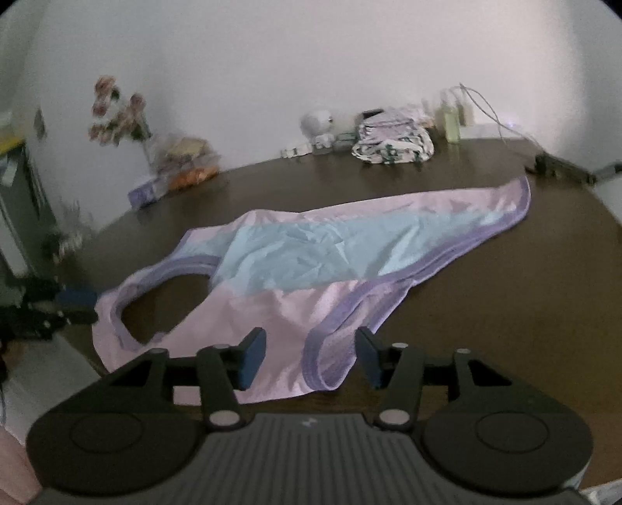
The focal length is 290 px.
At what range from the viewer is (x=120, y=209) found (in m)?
1.541

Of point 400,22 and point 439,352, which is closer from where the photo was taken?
point 439,352

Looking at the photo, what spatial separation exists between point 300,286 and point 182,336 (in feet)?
0.378

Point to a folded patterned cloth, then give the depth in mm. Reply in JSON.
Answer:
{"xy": [393, 149], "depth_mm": 500}

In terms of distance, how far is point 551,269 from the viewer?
0.185 metres

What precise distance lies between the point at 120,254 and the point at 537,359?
0.695 m

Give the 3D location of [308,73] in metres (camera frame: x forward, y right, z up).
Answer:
(0.705, -0.011, 0.542)

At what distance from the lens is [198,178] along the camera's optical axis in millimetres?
927

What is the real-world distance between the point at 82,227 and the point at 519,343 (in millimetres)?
2771

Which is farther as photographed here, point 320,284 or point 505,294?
point 320,284

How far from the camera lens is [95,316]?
28.2 cm

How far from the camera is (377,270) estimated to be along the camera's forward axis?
0.246 m

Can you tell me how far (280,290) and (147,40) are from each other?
1.236 metres

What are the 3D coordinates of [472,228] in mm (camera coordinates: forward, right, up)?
(257, 160, 35)

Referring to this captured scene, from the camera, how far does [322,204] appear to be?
429 mm

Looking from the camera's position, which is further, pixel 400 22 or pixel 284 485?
pixel 400 22

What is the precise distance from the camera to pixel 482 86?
0.542 m

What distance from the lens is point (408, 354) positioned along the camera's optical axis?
0.302 ft
